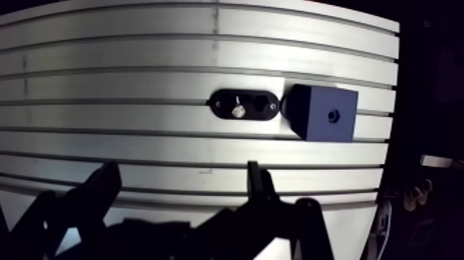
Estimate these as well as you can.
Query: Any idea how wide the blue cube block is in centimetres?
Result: 7.3
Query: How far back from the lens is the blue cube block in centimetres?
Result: 33.8
